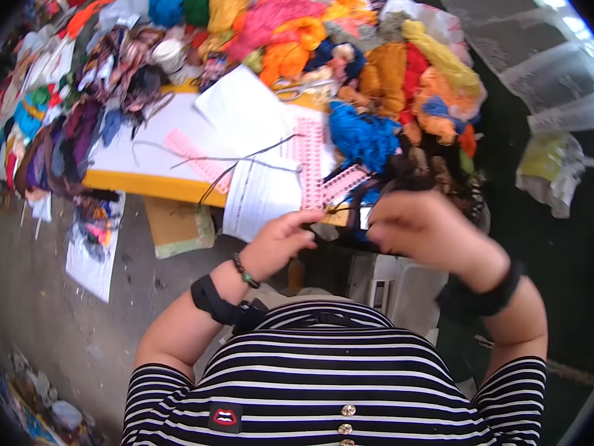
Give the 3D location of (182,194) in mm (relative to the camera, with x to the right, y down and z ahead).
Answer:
(-356, -89, 642)

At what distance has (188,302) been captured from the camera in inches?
11.06

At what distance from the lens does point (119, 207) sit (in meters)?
1.212

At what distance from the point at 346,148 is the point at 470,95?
57.3 centimetres

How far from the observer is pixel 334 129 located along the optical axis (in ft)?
2.198

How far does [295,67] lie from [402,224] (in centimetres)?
68.9

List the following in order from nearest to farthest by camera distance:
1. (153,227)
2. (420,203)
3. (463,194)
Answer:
(420,203) < (463,194) < (153,227)

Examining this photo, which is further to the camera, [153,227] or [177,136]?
[153,227]

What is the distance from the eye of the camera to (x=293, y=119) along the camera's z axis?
684mm

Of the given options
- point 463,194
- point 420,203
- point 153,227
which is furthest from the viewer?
point 153,227

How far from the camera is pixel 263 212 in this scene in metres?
0.666

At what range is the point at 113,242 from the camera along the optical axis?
120.6cm

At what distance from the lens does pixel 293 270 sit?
126.5 centimetres

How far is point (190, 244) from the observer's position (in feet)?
2.685

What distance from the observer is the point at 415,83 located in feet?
2.045

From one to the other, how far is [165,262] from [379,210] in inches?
52.49

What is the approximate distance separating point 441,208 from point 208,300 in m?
0.302

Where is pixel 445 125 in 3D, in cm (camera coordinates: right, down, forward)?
(49.2, -32.6, 58.9)

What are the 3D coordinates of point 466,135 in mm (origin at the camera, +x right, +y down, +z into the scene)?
(697, -363, 698)

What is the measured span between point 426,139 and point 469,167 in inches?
12.17

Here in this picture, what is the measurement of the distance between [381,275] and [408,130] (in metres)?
0.519

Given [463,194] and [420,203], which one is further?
[463,194]
